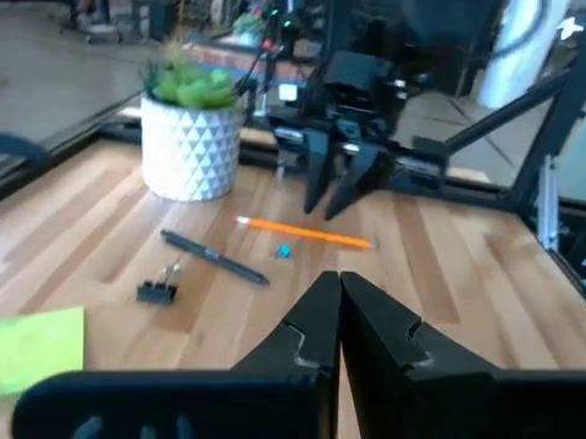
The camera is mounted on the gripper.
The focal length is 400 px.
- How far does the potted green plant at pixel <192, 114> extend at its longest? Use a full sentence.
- From one end to the other, the potted green plant at pixel <192, 114> is roughly 177 millimeters.
